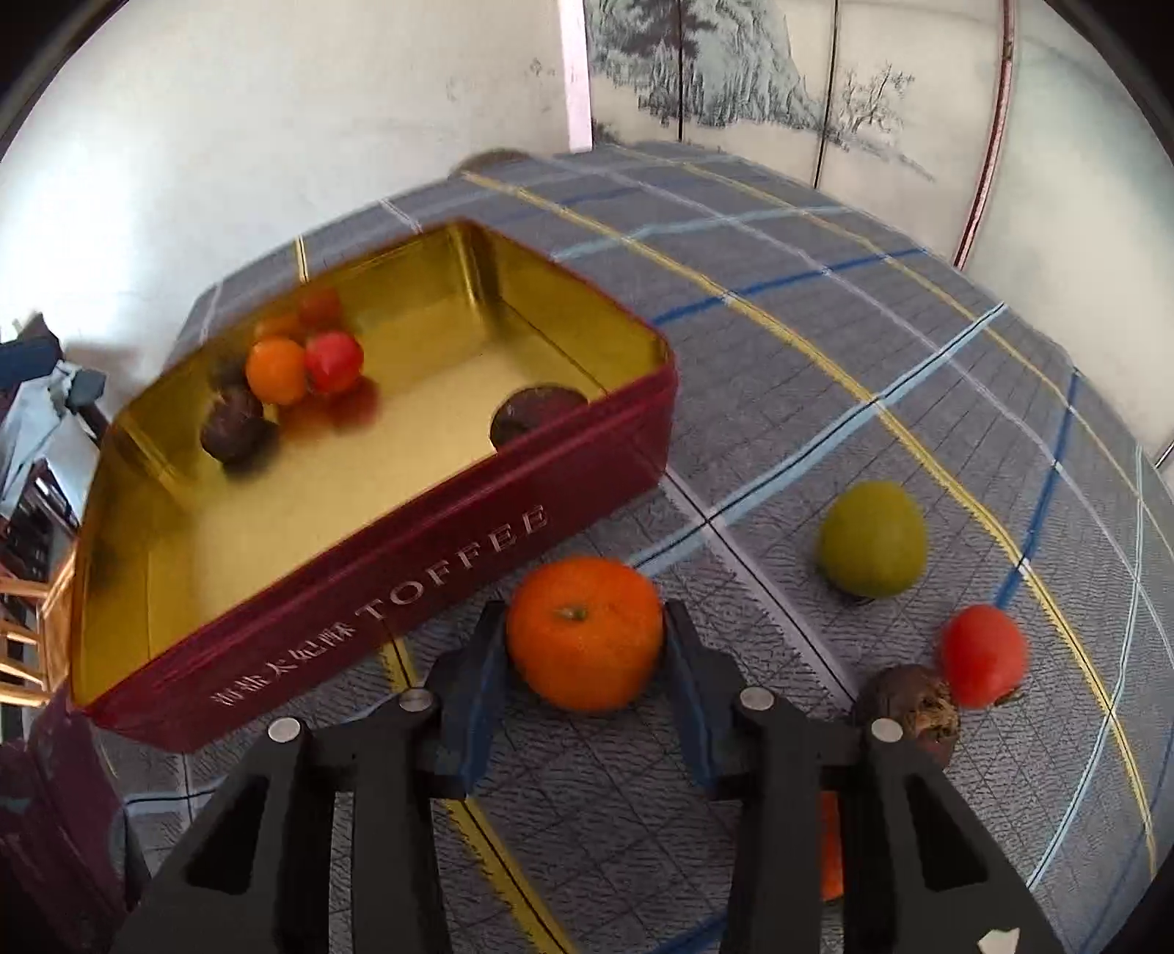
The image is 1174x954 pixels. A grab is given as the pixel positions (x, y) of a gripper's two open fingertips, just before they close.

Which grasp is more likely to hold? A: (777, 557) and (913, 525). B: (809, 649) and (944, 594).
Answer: A

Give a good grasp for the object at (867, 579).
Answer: [[801, 498], [918, 622]]

